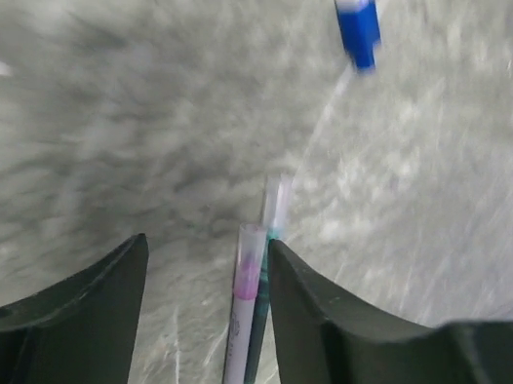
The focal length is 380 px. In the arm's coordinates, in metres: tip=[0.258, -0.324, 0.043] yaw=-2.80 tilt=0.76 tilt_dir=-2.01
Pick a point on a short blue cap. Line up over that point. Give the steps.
Short blue cap: pixel (357, 23)
Where the gripper would land: (178, 224)
Error right in the picture: about 0.084 m
Error up in the picture: about 0.084 m
Picture right, in the arm's axes = (cos(yaw), sin(yaw)) = (cos(-2.80), sin(-2.80)) = (-0.942, -0.335)
Picture up, in the arm's axes = (-sin(yaw), cos(yaw)) = (0.335, -0.942)
Move = error right * picture right + error up * picture up = 0.084 * (-0.942, -0.335) + 0.084 * (0.335, -0.942) = (-0.051, -0.107) m
Goal = tip + move = (0.258, -0.324) + (-0.051, -0.107) = (0.207, -0.431) m
Length of the move = sqrt((-0.051)^2 + (-0.107)^2) = 0.119 m
Already lined up (within 0.02 m)? 0.119 >= 0.02, so no
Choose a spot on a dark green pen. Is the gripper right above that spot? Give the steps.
Dark green pen: pixel (255, 339)
Where the gripper would land: (178, 224)
Error right in the picture: about 0.041 m
Error up in the picture: about -0.077 m
Picture right, in the arm's axes = (cos(yaw), sin(yaw)) = (cos(-2.80), sin(-2.80)) = (-0.942, -0.335)
Picture up, in the arm's axes = (-sin(yaw), cos(yaw)) = (0.335, -0.942)
Move = error right * picture right + error up * picture up = 0.041 * (-0.942, -0.335) + (-0.077) * (0.335, -0.942) = (-0.064, 0.059) m
Goal = tip + move = (0.258, -0.324) + (-0.064, 0.059) = (0.194, -0.265) m
Length of the move = sqrt((-0.064)^2 + 0.059^2) = 0.087 m
Lined up (within 0.02 m)? 0.087 >= 0.02, so no
